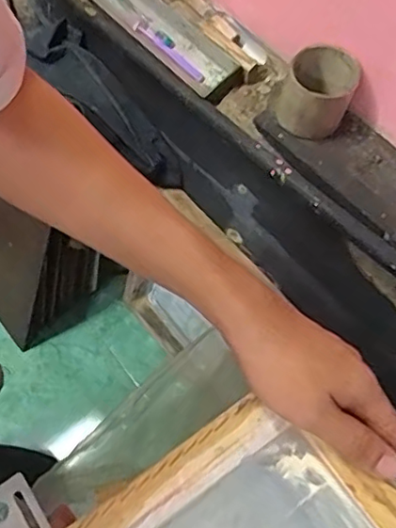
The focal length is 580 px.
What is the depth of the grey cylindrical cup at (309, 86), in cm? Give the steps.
Edges: (339, 48), (292, 135)
Actual size ~ 13.1 cm
Apparent size = sqrt((339 - 292)**2 + (135 - 48)**2) = 99 px
Depth = focal length * actual size / apparent size = 580 * 13.1 / 99 = 76.7 cm
